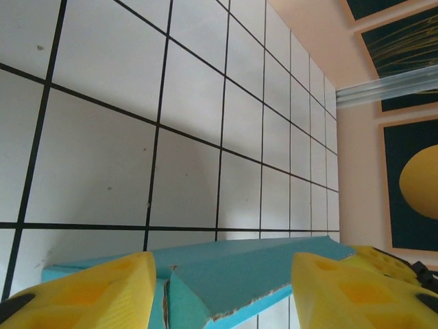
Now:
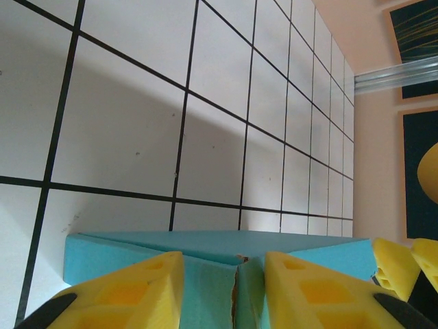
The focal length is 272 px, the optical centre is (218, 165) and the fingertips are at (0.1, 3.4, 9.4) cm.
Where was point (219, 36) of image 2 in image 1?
[189, 71]
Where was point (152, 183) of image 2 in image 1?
[124, 214]
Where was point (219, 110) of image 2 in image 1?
[191, 140]
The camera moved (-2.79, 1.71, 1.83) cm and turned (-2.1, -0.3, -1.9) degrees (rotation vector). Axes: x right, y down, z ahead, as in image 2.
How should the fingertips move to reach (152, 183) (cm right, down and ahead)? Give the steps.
Match in image 1: (124, 214)
Lens distortion: small
Corrected for the turn = (124, 214) rotated by (2.1, 0.3, 1.9) degrees = (125, 201)
Shift in x = 125 − 152 = -27 px
Pixels from centre = 125 − 218 = -93 px
Depth = (focal length × move right − pixels from centre × move ahead) / shift = (272 × (-2.79) − (-93) × 1.83) / (-27) = (-758.88 − (-170.19)) / (-27) = -588.69 / (-27) = 21.8 cm
Right of the camera = (x − centre x) × depth / focal length = (152 − 218) × 21.8 / 272 = -5.3 cm
Down from the camera = (y − centre y) × depth / focal length = (183 − 165) × 21.8 / 272 = 1.4 cm
From the fingertips = (right, down, depth) − fingertips = (-5.3, 1.4, 21.8) − (0.1, 3.4, 9.4) = (-5.4, -2.0, 12.4) cm
Would the fingertips close on that exact spot? no
